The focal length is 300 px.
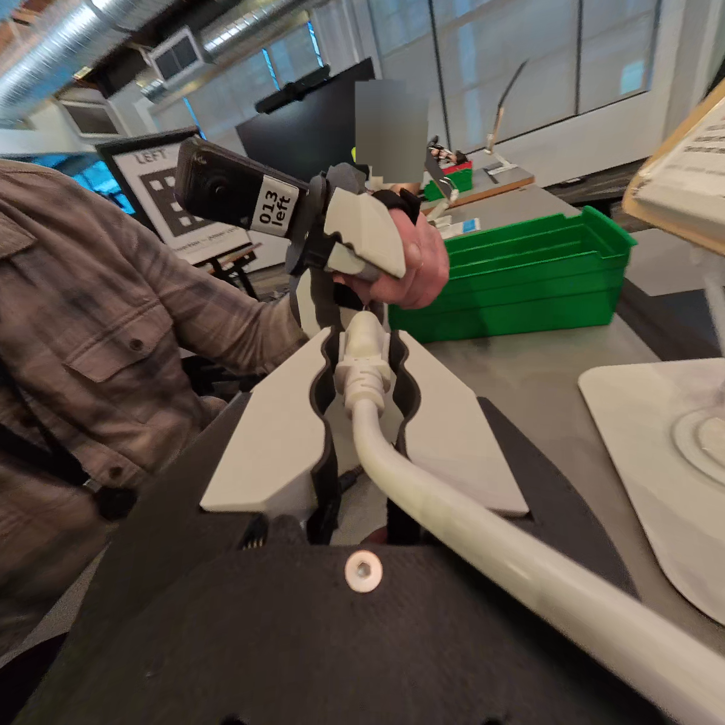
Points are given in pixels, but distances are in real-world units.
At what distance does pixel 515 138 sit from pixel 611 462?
5.242 metres

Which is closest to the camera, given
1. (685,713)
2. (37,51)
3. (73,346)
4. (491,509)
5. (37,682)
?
(685,713)

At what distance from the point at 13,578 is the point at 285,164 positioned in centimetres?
419.2

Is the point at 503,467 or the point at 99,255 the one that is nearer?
the point at 503,467

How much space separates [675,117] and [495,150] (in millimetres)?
1926

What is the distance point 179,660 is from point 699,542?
0.915 feet

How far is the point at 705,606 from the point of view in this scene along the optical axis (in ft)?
0.533

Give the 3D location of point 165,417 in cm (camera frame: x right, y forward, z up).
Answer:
(-26.0, 40.2, -7.2)

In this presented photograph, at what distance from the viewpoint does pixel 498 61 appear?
374.6 cm

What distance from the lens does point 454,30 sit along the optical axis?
367.4cm

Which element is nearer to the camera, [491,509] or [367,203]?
[491,509]

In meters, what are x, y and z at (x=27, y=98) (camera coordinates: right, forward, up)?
(-3.685, 3.345, 2.900)

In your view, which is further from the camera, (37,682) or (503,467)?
(37,682)

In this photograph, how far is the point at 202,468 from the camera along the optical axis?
71mm

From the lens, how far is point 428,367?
0.106 meters

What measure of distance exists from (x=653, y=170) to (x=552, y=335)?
0.663ft

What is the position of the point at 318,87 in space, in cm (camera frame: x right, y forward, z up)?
(-44.9, 310.3, 281.0)

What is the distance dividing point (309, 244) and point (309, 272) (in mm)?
27

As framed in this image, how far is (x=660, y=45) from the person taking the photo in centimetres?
336.4

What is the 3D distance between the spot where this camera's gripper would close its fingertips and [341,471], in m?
0.214

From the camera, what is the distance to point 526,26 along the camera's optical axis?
3536mm

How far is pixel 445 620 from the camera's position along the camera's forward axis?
0.044 metres

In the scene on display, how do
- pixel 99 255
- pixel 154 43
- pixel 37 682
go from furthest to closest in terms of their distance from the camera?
pixel 154 43
pixel 99 255
pixel 37 682

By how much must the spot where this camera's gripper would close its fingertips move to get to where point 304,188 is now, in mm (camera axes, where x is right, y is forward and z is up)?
(-46, 84, 120)

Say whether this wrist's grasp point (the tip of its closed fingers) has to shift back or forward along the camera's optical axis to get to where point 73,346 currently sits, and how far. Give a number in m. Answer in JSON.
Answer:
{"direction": "forward", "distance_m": 0.160}

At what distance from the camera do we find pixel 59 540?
303 millimetres

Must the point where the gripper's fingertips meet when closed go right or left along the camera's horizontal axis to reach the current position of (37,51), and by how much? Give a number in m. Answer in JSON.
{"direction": "left", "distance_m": 3.104}
